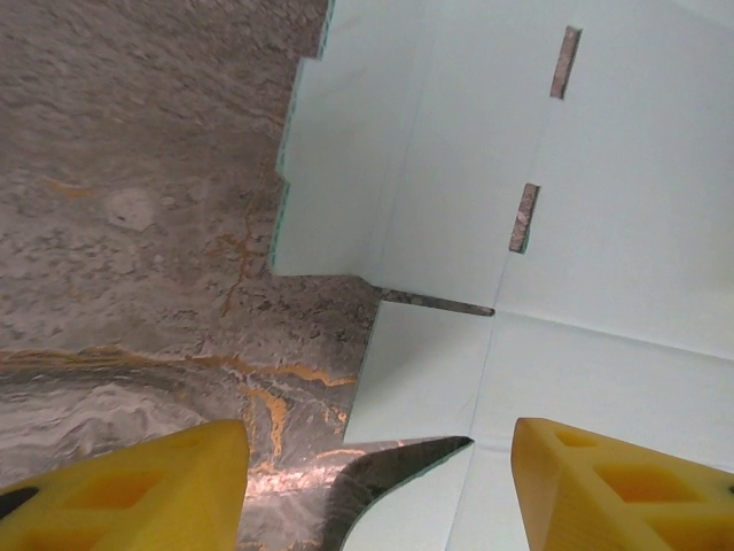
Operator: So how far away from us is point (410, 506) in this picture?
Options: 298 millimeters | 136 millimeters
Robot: 136 millimeters
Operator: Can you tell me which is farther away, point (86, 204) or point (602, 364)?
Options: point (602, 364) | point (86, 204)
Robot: point (602, 364)
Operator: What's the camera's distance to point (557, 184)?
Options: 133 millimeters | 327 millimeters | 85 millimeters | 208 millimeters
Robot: 133 millimeters
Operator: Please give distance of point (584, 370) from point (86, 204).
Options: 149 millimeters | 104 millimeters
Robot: 149 millimeters
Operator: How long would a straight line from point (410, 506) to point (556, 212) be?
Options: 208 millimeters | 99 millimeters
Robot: 99 millimeters
